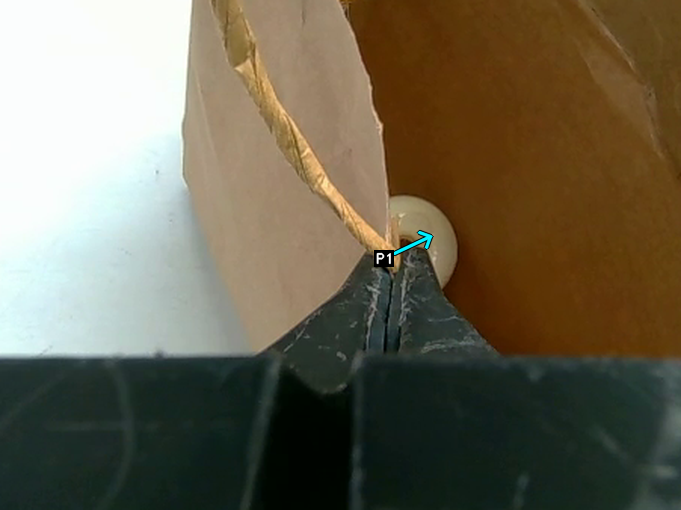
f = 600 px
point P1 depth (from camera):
366 millimeters
